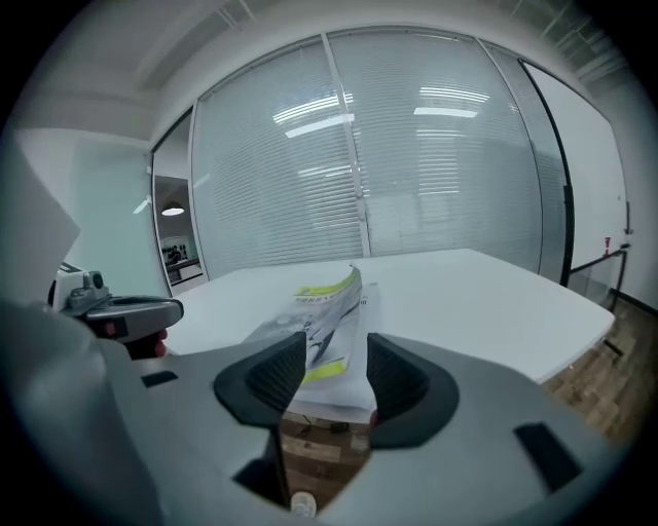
What's the distance to point (226, 236) from the camera position?
A: 217 millimeters
B: 824 millimeters
C: 423 millimeters
B
is point (429, 213) closer than 250 millimeters to the camera
A: Yes
B: No
B
Nearer to camera: point (319, 330), or point (350, 235)?
A: point (319, 330)
B: point (350, 235)
A
Identify whichever of point (462, 240) and point (409, 323) lies farther from the camera.
A: point (409, 323)
B: point (462, 240)
B
What is the distance between the camera and point (391, 275)?
A: 413 millimeters
B: 194 millimeters
C: 881 millimeters
A
